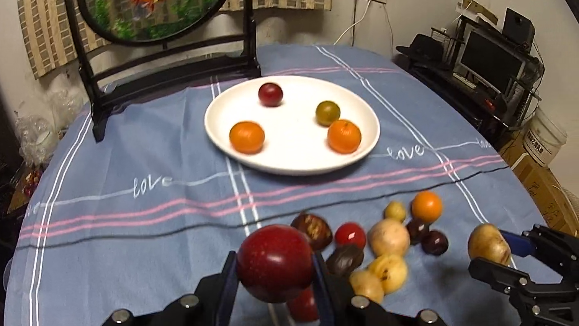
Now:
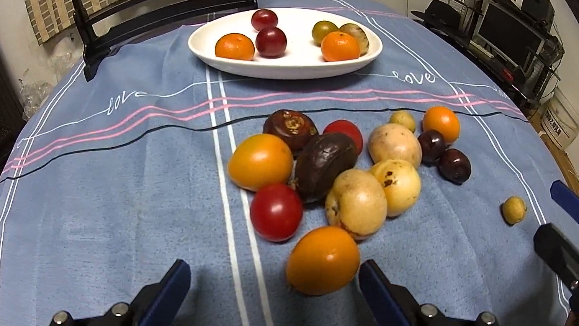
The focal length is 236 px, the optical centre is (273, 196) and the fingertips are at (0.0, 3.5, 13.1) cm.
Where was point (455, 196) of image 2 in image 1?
[434, 267]
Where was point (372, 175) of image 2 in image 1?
[374, 274]
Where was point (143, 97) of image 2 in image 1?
[170, 186]
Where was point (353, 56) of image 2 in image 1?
[356, 147]
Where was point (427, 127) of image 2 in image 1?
[415, 214]
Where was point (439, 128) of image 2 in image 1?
[425, 215]
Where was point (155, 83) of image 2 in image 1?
[176, 164]
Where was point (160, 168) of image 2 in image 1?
[205, 265]
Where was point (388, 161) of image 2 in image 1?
[385, 258]
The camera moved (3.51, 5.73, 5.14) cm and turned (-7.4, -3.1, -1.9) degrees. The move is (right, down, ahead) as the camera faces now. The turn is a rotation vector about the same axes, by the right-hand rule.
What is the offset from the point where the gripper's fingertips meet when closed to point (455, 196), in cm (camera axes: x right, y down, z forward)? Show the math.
Match in image 1: (434, 267)
Lens distortion: too large to triangulate
Estimated depth ≈ 15.2 cm
Right of the camera ≈ 15.1 cm
Down from the camera ≈ 0.0 cm
Offset = (right, down, depth) - fingertips = (15.1, 0.0, 15.2) - (0.0, 3.5, 13.1) = (15.1, -3.5, 2.1) cm
Would closing now pinch that exact spot? no
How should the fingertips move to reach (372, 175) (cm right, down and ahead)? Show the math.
Match in image 1: (374, 274)
Lens distortion: too large to triangulate
Estimated depth ≈ 13.7 cm
Right of the camera ≈ 6.2 cm
Down from the camera ≈ -1.3 cm
Offset = (right, down, depth) - fingertips = (6.2, -1.3, 13.7) - (0.0, 3.5, 13.1) = (6.2, -4.8, 0.6) cm
Would closing now pinch that exact spot? no
